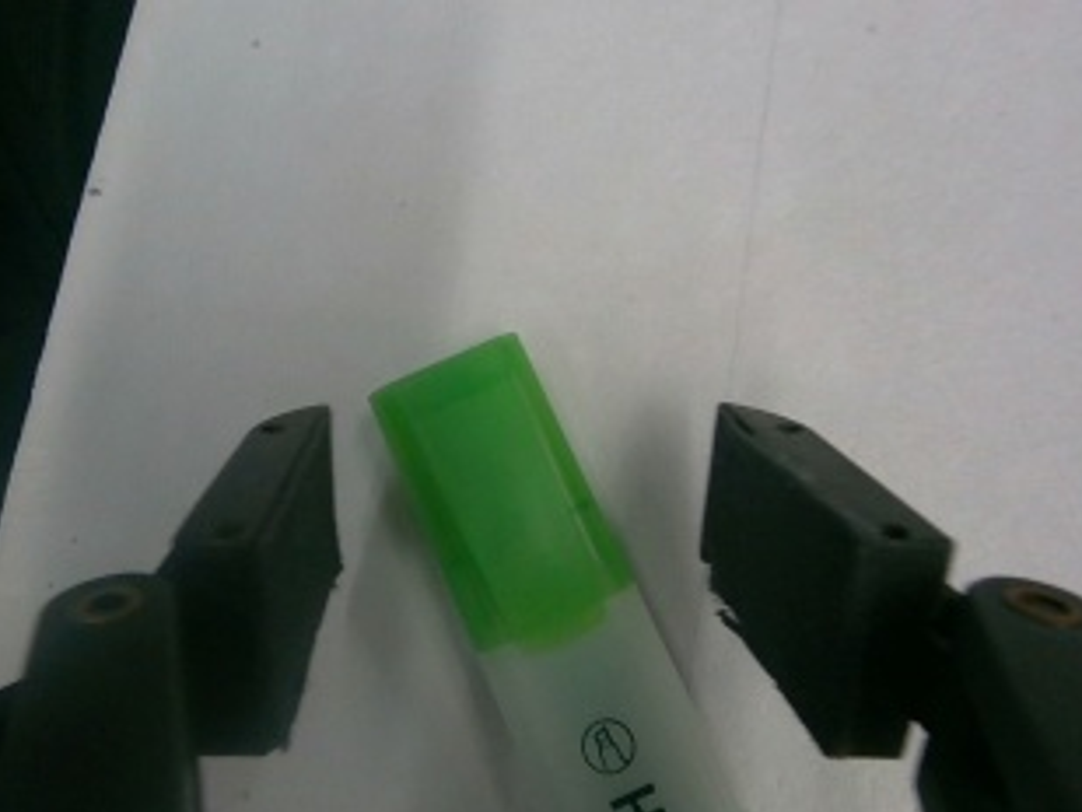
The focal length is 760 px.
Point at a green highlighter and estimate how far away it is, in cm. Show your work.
Position in the image: (576, 663)
Endpoints: (478, 650), (631, 581)
Apparent span = sqrt((631 - 478)^2 + (650 - 581)^2) = 168 px
Real span: about 2.5 cm
Distance from the camera = focal length * real span / apparent span = 760 * 2.5 / 168 = 11.3 cm
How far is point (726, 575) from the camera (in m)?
0.089
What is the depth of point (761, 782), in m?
0.112
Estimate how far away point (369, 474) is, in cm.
12.1
